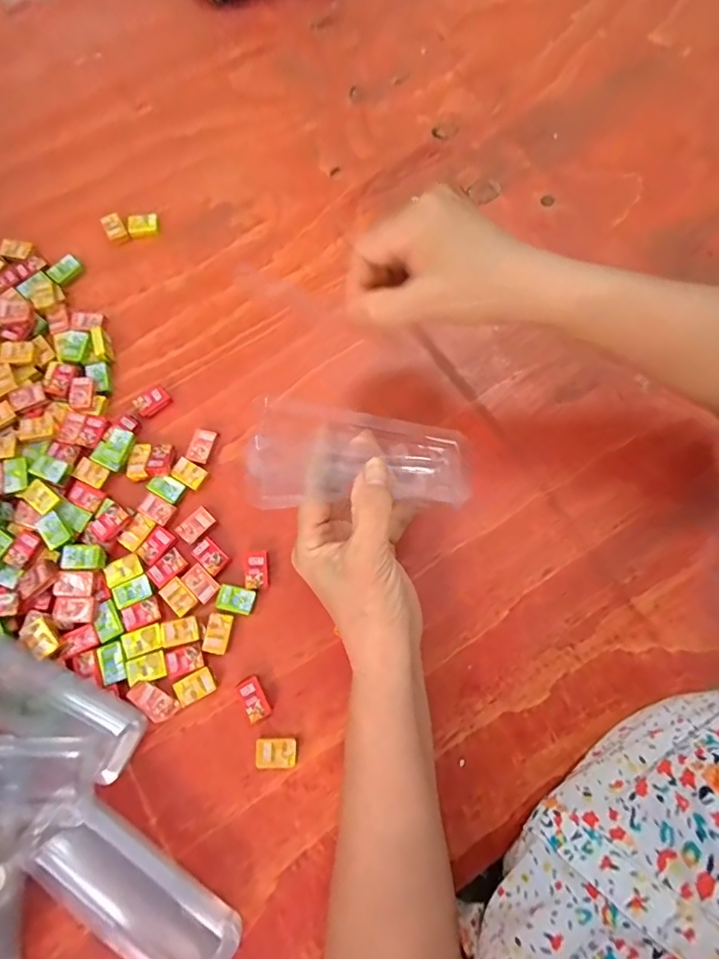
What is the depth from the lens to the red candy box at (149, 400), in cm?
36.2
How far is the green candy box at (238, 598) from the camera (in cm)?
32.0
